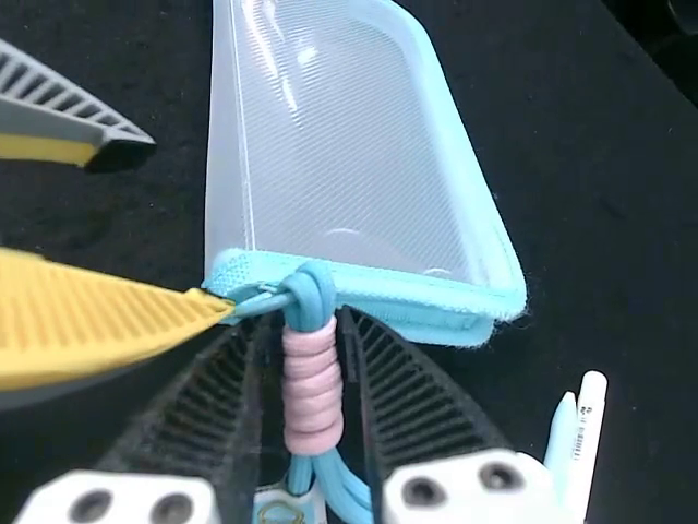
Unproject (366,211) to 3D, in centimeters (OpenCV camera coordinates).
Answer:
(1.3, -2.4, 25.7)

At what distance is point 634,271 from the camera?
0.982ft

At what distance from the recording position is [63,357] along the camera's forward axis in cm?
8.2

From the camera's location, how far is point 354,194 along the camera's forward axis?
0.850ft

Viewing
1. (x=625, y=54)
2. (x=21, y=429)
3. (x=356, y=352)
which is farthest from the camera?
(x=625, y=54)

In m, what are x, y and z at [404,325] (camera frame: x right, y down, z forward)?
(0.023, 0.026, 0.183)

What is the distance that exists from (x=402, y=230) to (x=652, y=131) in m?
0.220

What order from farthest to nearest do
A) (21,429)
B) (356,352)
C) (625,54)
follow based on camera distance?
(625,54)
(21,429)
(356,352)

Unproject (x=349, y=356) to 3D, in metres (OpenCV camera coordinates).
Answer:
(0.002, 0.023, 0.113)

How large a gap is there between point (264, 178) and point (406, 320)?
10.7 cm

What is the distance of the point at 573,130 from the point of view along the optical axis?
327mm

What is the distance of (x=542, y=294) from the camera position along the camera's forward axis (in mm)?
276

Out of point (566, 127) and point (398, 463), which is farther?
point (566, 127)

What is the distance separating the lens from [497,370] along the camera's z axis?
253 mm

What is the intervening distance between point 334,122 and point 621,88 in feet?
0.732

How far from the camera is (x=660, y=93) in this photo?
0.365 m

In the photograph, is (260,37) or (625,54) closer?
(260,37)

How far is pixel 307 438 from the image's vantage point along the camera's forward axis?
0.121 m

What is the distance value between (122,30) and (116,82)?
0.113 ft

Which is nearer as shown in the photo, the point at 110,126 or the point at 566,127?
the point at 110,126

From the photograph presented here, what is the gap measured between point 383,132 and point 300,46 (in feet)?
0.237

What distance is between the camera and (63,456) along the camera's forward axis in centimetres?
19.0

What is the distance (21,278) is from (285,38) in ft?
0.807
